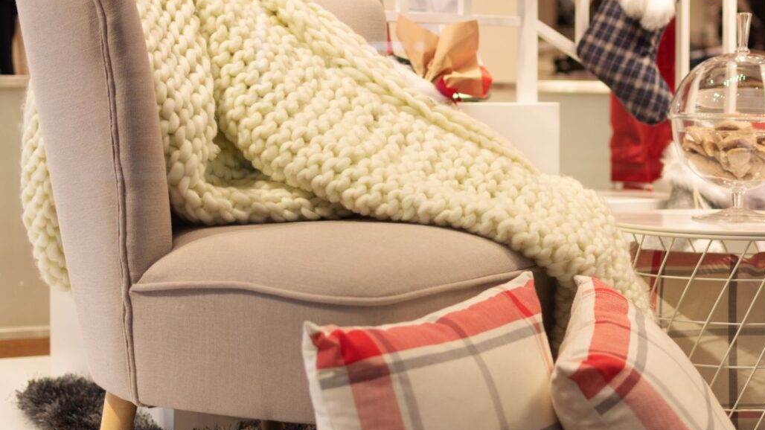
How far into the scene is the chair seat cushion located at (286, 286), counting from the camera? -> about 179 centimeters
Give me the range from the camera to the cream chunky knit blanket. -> about 203 centimeters
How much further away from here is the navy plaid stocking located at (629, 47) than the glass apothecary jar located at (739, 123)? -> about 73 centimeters
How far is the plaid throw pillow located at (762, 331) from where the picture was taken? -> about 228 centimeters
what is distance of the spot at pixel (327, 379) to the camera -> about 165 centimeters
